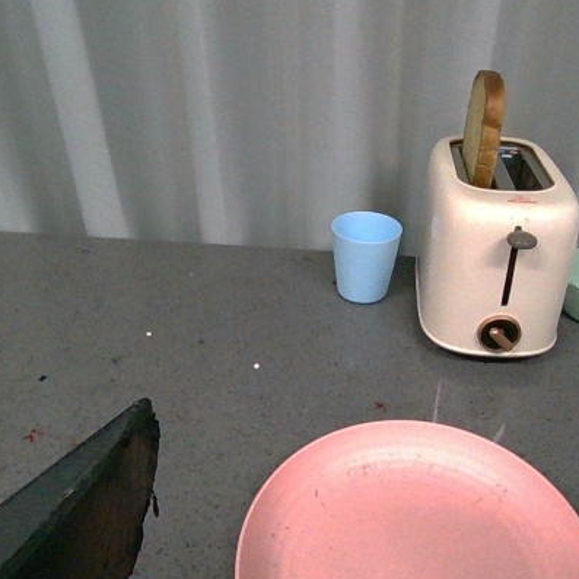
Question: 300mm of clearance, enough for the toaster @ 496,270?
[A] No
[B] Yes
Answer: [B]

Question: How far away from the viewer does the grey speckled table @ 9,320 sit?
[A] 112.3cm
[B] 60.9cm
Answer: [B]

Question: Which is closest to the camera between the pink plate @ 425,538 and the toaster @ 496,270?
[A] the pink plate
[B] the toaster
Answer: [A]

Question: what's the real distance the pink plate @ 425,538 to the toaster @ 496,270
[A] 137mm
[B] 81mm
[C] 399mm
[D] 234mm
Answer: [D]

